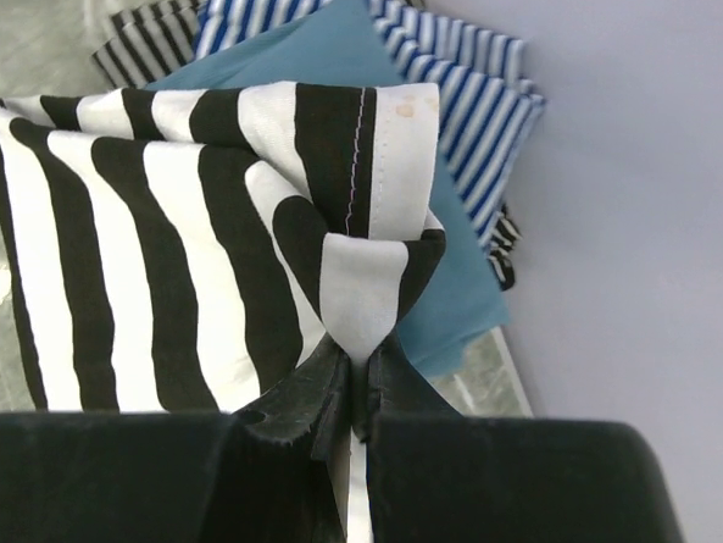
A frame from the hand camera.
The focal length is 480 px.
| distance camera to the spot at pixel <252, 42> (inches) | 8.1 |
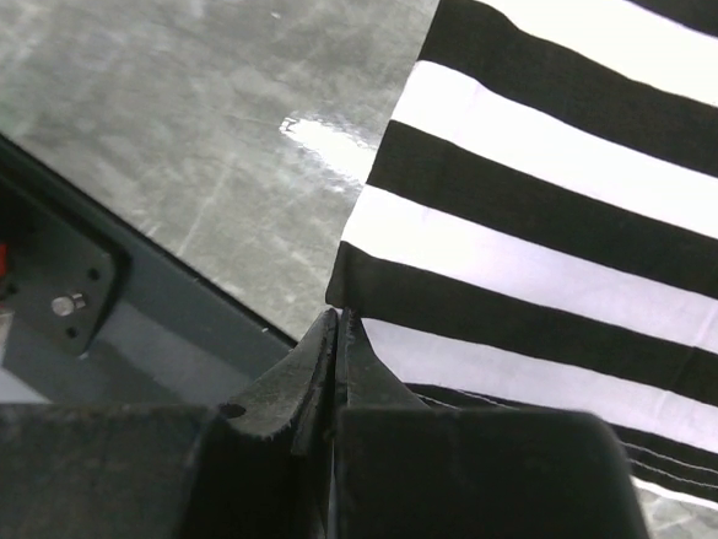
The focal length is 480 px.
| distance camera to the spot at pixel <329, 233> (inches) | 8.2 |
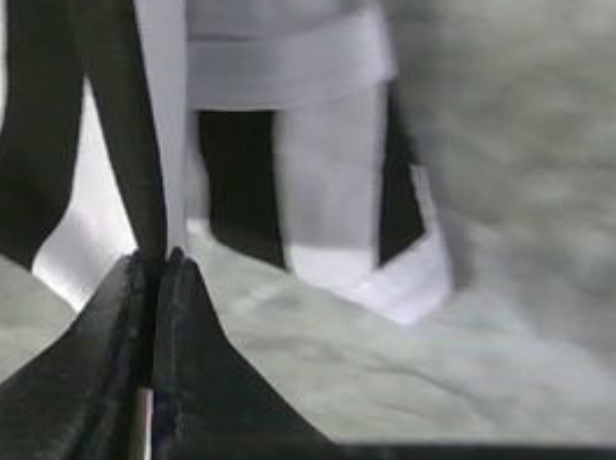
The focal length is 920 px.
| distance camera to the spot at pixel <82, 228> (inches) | 7.8 |
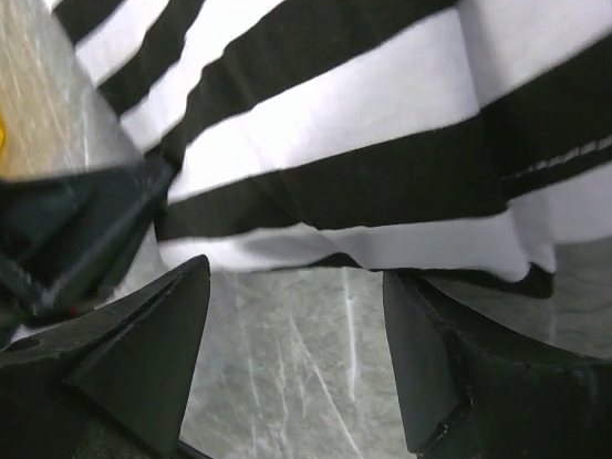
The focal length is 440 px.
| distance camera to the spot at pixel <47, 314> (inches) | 7.8 |
